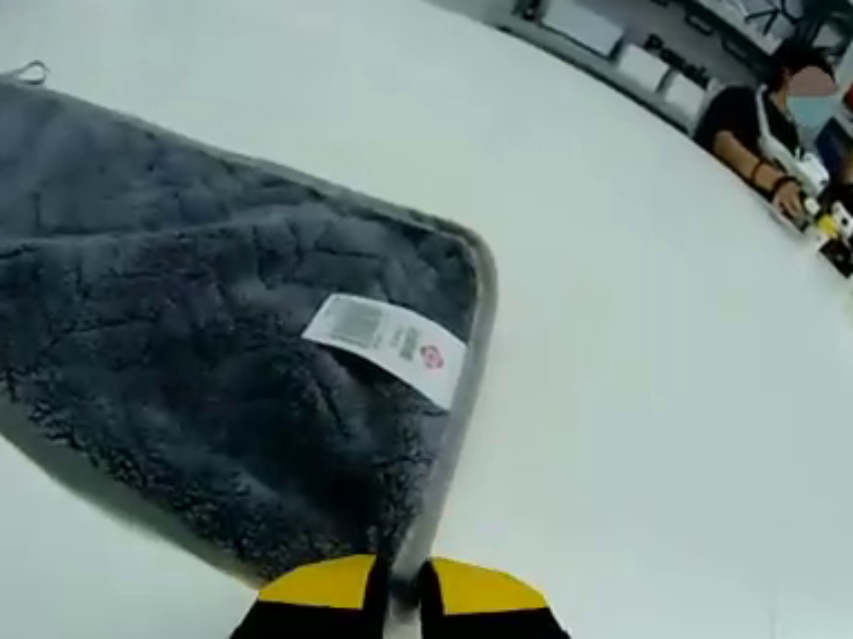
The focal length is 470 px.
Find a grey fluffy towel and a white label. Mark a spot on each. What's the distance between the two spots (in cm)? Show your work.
Grey fluffy towel: at (114, 279), depth ≈ 13.4 cm
White label: at (393, 335), depth ≈ 15.1 cm
Offset across the image ≈ 9.3 cm
Depth offset = 15.1 - 13.4 = 1.7 cm
Straight-line distance = √(offset across the image² + depth offset²) = √(9.3² + 1.7²) = 9.5 cm
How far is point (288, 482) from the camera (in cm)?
11.8
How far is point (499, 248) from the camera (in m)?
0.24
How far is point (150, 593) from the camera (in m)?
0.10
